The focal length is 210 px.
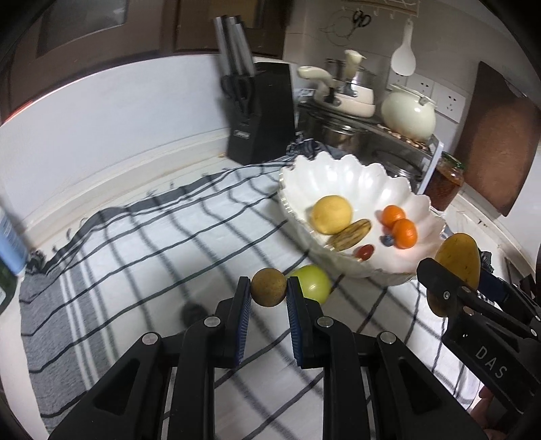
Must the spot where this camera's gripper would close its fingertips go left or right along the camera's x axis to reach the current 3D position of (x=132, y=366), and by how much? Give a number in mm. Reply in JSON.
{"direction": "left", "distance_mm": 45}

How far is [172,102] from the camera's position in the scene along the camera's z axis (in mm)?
322

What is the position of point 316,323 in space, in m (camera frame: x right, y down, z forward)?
(0.019, 0.036, 0.074)

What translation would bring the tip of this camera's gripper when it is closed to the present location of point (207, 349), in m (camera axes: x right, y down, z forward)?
(-0.020, 0.005, -0.072)

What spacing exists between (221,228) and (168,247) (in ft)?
0.269

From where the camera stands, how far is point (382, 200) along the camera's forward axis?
1.203 feet

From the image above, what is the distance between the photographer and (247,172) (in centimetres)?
38.7

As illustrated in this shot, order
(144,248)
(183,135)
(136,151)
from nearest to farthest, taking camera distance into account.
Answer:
1. (144,248)
2. (136,151)
3. (183,135)

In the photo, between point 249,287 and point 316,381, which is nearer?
point 249,287

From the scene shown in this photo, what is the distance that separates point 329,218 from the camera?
0.267 m

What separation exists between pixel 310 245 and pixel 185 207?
0.208 meters

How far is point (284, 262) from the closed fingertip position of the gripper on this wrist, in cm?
13.5

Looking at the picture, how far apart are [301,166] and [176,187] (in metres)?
0.228

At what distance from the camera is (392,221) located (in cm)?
30.4

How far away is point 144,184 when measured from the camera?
0.362 metres

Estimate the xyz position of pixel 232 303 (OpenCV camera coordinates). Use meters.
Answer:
(-0.016, 0.033, 0.089)

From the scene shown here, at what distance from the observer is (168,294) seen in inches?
8.34

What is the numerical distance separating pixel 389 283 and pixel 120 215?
1.315 feet

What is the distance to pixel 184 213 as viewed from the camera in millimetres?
309

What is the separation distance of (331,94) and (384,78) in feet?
0.824

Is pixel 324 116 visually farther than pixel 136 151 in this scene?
Yes

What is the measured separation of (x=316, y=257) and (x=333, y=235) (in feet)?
0.132

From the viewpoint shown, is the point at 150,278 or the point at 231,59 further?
the point at 231,59

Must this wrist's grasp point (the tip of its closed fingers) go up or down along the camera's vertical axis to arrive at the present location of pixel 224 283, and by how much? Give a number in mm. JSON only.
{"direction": "down", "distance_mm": 28}

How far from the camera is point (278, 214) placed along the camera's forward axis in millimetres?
329

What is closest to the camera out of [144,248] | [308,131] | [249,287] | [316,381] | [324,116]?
[249,287]

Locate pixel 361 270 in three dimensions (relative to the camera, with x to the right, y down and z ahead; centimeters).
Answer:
(9.7, 4.2, 19.6)
